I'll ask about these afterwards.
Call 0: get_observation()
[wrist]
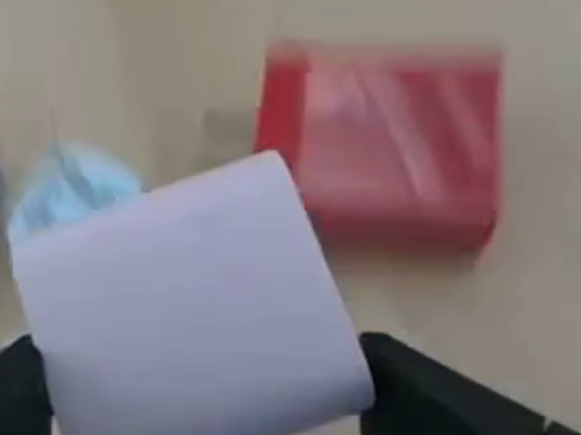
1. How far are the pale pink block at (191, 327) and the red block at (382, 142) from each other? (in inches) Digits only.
3.4
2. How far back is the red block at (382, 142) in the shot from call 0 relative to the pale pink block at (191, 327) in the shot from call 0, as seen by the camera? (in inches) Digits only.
2.9
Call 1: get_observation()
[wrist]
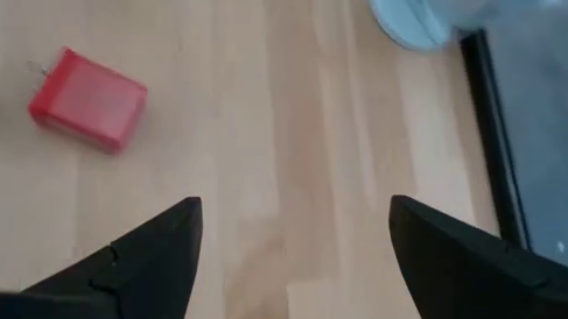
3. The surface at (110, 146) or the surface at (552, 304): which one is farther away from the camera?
surface at (110, 146)
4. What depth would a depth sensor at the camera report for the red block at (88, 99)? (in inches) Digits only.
8.7
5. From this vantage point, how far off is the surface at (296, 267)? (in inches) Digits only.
11.3
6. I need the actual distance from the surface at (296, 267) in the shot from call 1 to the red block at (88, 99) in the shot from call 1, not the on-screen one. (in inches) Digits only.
7.3
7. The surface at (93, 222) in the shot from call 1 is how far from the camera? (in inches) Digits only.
9.1
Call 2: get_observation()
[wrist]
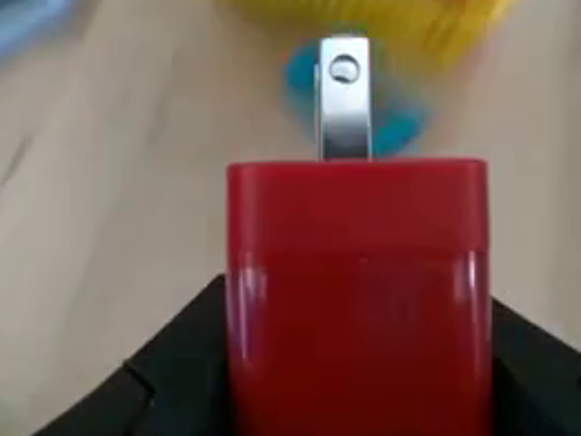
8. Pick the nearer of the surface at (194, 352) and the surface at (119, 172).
surface at (194, 352)
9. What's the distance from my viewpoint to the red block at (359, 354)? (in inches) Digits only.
2.9
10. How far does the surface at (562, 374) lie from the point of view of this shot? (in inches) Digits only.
2.9
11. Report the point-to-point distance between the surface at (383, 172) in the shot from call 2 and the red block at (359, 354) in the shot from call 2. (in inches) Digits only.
0.7
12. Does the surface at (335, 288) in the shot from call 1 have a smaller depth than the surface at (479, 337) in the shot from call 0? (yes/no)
no
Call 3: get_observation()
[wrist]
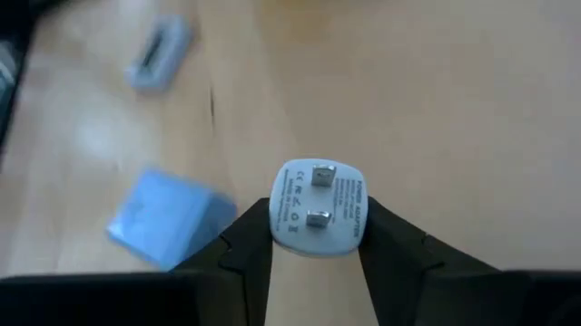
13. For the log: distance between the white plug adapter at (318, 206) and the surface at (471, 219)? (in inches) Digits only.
3.1
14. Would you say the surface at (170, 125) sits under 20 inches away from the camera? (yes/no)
yes
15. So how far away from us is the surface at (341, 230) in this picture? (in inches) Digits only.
3.5
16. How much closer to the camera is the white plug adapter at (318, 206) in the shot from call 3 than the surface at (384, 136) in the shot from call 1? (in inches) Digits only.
10.2
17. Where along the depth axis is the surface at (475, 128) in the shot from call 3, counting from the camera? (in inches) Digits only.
5.5
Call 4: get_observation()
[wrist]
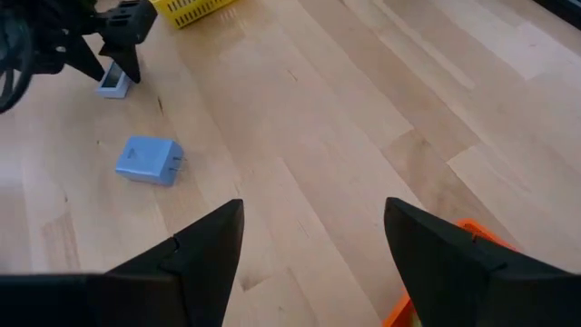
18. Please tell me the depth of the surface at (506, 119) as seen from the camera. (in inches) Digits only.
12.2
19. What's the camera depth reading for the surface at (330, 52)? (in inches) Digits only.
14.9
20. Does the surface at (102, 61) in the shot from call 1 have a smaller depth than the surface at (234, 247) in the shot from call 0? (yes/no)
no
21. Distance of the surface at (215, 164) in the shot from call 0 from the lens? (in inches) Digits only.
7.8
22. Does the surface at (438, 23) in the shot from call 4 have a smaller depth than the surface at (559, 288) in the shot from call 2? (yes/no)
no
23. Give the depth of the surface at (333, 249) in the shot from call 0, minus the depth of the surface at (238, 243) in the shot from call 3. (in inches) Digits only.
4.6
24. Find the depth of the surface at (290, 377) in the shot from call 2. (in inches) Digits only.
2.9
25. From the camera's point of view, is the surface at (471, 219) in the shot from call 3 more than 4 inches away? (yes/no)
yes
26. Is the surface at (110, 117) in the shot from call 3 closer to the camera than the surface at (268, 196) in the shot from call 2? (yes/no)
no
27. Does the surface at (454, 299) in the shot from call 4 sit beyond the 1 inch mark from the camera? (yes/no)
yes
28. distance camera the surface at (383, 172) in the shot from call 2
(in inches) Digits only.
2.9
